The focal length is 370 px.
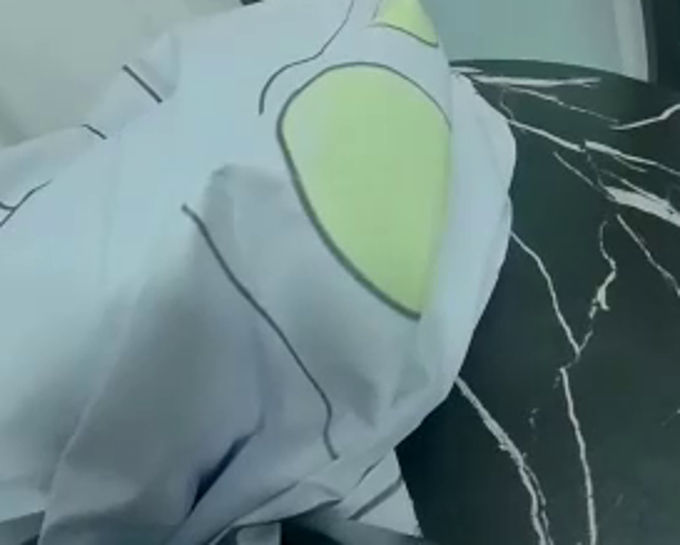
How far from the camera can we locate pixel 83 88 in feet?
2.431

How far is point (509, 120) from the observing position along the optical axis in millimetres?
216

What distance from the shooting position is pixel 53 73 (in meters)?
0.705

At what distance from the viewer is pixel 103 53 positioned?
682 mm

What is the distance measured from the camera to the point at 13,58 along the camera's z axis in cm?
66.2

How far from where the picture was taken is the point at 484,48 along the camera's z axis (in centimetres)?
92.8
